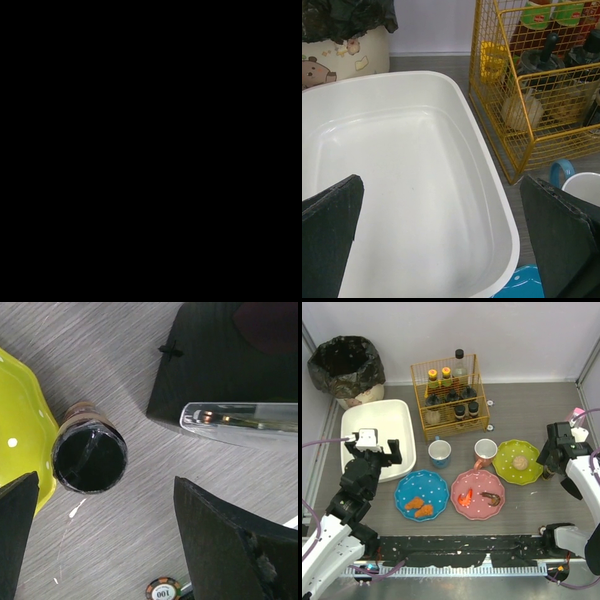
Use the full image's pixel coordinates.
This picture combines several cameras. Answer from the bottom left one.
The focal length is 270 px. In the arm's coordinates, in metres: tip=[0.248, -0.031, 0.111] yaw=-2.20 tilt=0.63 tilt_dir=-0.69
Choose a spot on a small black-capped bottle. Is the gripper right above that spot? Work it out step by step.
Small black-capped bottle: at (89, 457)
Where the gripper would land: (104, 482)
Error right in the picture ≈ -0.008 m
Error up in the picture ≈ 0.016 m
Picture right, in the arm's axes = (cos(yaw), sin(yaw)) = (cos(-2.20), sin(-2.20)) = (-0.589, -0.808)
Picture up, in the arm's axes = (-sin(yaw), cos(yaw)) = (0.808, -0.589)
Move = error right × picture right + error up × picture up = -0.008 × (-0.589, -0.808) + 0.016 × (0.808, -0.589) = (0.018, -0.003) m
New position = tip + move = (0.248, -0.031) + (0.018, -0.003) = (0.266, -0.034) m
Length of the move = √(0.018² + (-0.003)²) = 0.018 m
Lined up (within 0.02 m)? 0.018 < 0.02, so yes
